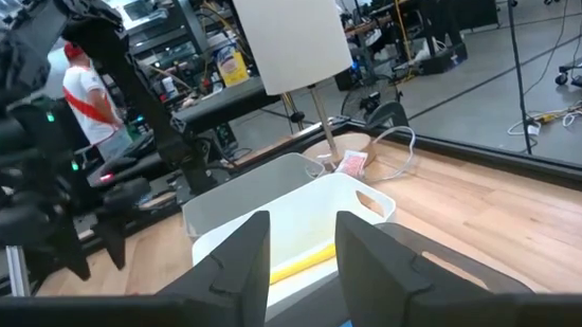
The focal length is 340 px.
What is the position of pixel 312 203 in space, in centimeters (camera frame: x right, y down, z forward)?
(2.4, 4.6, 38.9)

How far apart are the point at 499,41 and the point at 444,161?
4.91 metres

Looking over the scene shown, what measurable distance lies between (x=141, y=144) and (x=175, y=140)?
590mm

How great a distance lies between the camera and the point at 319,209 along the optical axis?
1.280 feet

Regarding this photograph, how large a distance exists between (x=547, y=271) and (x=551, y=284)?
1.4 cm

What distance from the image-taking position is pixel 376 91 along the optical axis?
141.53 inches

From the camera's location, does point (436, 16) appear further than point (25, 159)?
Yes

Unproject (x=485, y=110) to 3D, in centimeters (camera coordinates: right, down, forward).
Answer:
(151.7, -41.3, 275.6)

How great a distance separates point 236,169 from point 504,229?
56.6cm

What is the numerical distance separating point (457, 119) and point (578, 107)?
29.42 inches

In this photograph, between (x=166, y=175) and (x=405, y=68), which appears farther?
(x=405, y=68)

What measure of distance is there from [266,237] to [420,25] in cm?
454.1

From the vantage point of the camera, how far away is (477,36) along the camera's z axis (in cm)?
527.5

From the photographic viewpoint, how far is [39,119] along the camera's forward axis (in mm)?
351

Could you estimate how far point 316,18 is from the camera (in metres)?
0.54

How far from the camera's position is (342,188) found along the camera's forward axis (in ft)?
1.28

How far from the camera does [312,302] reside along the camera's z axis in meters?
0.28

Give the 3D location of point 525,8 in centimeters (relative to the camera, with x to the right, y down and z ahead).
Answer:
(325.0, -214.4, 492.1)

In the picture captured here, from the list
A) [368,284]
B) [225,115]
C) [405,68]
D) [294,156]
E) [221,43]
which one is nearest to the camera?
[368,284]

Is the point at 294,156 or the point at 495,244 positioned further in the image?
the point at 294,156

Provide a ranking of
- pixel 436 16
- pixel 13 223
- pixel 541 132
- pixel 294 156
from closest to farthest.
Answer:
pixel 13 223 → pixel 294 156 → pixel 541 132 → pixel 436 16

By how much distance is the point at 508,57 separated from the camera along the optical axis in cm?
376.4

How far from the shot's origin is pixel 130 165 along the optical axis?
1086mm
